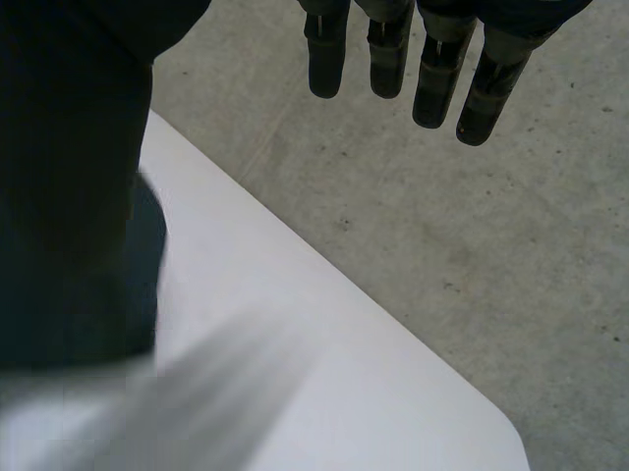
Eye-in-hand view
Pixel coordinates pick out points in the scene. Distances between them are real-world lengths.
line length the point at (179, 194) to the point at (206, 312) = 0.22 metres
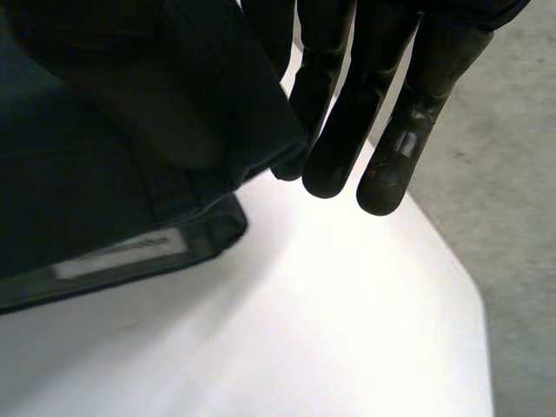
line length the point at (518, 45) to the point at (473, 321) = 0.42 metres
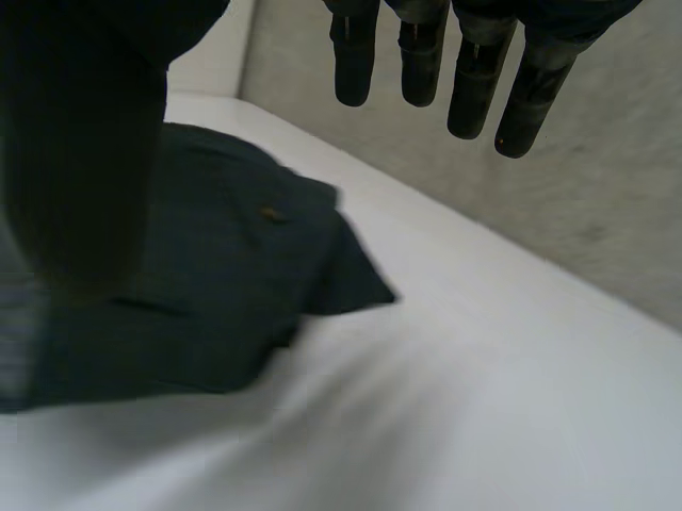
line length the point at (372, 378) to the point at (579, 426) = 0.19 metres
